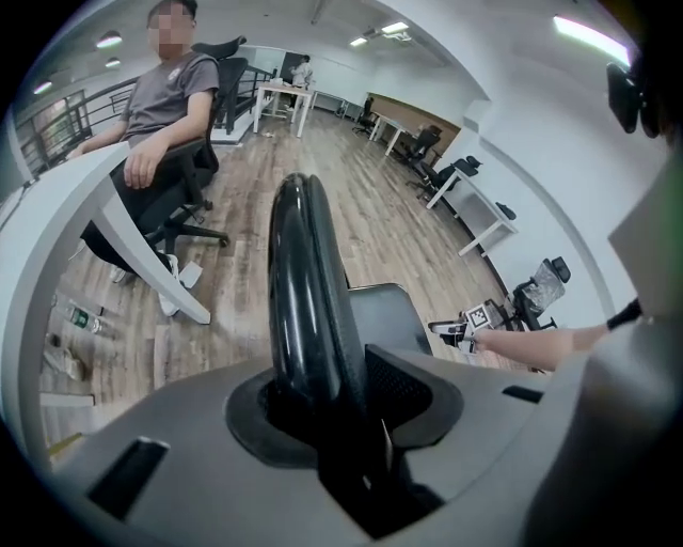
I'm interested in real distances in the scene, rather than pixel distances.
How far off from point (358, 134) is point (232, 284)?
5195mm

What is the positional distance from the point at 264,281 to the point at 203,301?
1.116 feet

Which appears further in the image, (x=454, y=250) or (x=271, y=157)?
(x=454, y=250)

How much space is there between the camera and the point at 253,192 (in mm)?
1175

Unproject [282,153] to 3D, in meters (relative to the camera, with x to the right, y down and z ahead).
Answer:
(-0.754, -1.463, 1.712)

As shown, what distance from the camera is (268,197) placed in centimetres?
120.6

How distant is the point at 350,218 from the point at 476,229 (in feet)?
8.456

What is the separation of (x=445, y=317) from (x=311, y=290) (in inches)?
58.34

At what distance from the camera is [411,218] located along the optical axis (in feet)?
6.177

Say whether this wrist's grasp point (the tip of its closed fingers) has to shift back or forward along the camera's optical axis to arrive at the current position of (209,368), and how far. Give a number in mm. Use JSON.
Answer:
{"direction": "forward", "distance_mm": 422}

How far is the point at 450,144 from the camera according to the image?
2434 millimetres

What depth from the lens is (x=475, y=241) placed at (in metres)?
1.702

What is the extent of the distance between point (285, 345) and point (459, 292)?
6.182ft

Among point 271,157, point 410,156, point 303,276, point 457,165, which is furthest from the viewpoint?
point 410,156

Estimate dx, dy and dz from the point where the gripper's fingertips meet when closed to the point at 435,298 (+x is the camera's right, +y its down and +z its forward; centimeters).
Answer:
(80.2, 20.2, 115.7)

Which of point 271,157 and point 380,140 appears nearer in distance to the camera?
point 271,157

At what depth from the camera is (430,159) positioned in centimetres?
298.7

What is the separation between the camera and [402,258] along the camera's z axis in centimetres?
138.4

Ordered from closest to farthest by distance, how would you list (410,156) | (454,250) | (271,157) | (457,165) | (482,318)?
(482,318) < (271,157) < (454,250) < (457,165) < (410,156)

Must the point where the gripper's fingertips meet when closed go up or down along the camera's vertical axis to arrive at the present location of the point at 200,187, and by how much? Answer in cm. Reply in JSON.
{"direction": "up", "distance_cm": 39.5}

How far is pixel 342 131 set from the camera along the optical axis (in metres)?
3.439

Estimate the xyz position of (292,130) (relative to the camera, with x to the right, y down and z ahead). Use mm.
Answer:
(-906, -2557, 2373)

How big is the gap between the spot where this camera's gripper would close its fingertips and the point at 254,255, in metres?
0.963

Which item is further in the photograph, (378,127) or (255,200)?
(378,127)

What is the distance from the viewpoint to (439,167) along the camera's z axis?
2.786m

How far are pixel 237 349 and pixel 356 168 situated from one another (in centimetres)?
253.9

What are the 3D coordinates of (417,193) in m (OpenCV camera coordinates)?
(1.327, -1.319, 2.528)
